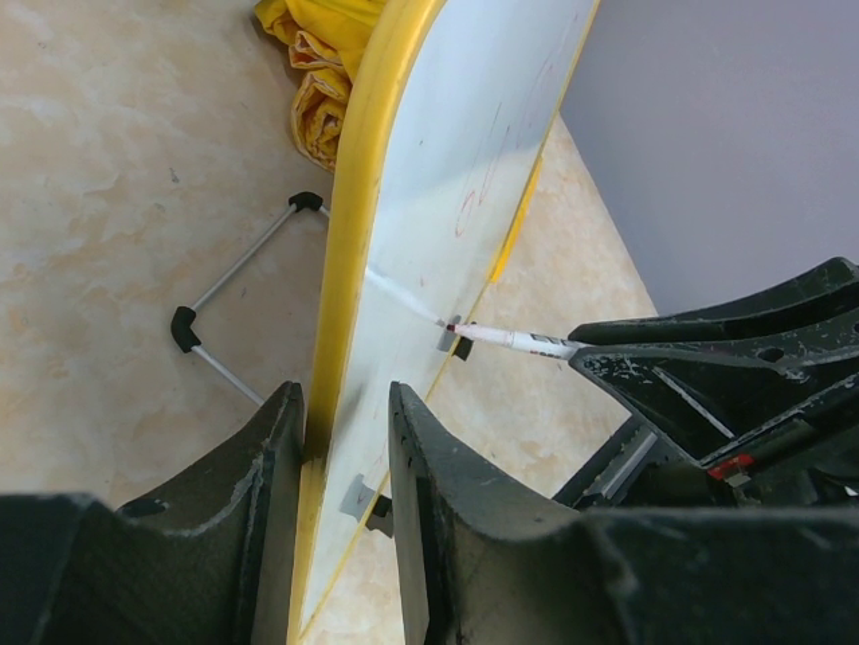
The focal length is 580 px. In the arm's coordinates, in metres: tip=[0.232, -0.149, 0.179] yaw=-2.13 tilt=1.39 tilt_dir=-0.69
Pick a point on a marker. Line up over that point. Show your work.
Marker: at (567, 346)
Where the gripper would land: (345, 397)
Error right in the picture ≈ 0.155 m
Error up in the picture ≈ 0.070 m
Picture right, in the arm's axes = (cos(yaw), sin(yaw)) = (cos(-2.13), sin(-2.13)) = (-0.531, -0.848)
Picture up, in the arm's axes = (-sin(yaw), cos(yaw)) = (0.848, -0.531)
Move = error right · picture right + error up · picture up = 0.155 · (-0.531, -0.848) + 0.070 · (0.848, -0.531) = (-0.023, -0.169) m
New position = tip + move = (0.232, -0.149) + (-0.023, -0.169) = (0.209, -0.318) m
Length of the move = √((-0.023)² + (-0.169)²) = 0.171 m
Lined up already (within 0.02 m)? 0.171 ≥ 0.02, so no
